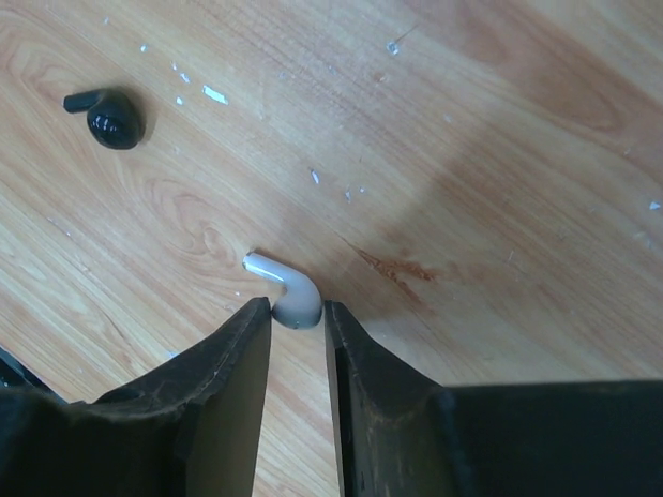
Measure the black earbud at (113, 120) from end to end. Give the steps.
Physical size ≈ 2.4 cm
Edges: (84, 92), (136, 142)
Apparent size = √((136 - 84)² + (142 - 92)²) = 72 px
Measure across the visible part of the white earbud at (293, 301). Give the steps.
Physical size ≈ 2.7 cm
Edges: (269, 258), (309, 328)
Apparent size = √((309 - 269)² + (328 - 258)²) = 81 px
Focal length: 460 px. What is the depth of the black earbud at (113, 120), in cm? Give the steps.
Distance = focal length × physical size / apparent size = 460 × 2.4 / 72 = 15.3 cm
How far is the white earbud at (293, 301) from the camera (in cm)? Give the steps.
Distance = focal length × physical size / apparent size = 460 × 2.7 / 81 = 15.3 cm
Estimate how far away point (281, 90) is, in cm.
12.5
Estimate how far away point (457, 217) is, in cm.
12.1
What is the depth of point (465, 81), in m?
0.11
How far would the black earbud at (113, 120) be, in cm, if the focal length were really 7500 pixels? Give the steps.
Distance = focal length × physical size / apparent size = 7500 × 2.4 / 72 = 250.0 cm
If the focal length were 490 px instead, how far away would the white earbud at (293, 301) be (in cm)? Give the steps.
Distance = focal length × physical size / apparent size = 490 × 2.7 / 81 = 16.3 cm
